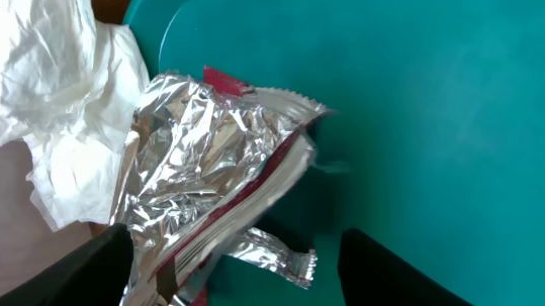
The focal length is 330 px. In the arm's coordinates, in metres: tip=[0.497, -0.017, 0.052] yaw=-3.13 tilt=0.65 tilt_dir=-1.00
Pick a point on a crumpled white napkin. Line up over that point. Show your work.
Crumpled white napkin: pixel (34, 74)
Spot straight below the gripper: (238, 237)
Gap right in the image ≈ -0.086 m
Gap up in the image ≈ 0.056 m
Image right, in the arm's axes = (cos(yaw), sin(yaw)) = (cos(-3.13), sin(-3.13)) = (-1.000, -0.012)
Image up, in the arm's axes = (-sin(yaw), cos(yaw)) = (0.012, -1.000)
Move = gap right × image right + gap up × image up = -0.086 × (-1.000, -0.012) + 0.056 × (0.012, -1.000) = (0.087, -0.055) m
Target = tip + move = (0.497, -0.017) + (0.087, -0.055) = (0.584, -0.072) m
Length of the move = √(0.087² + (-0.055)²) = 0.103 m
Lined up to begin with (within 0.02 m)? 0.103 ≥ 0.02, so no
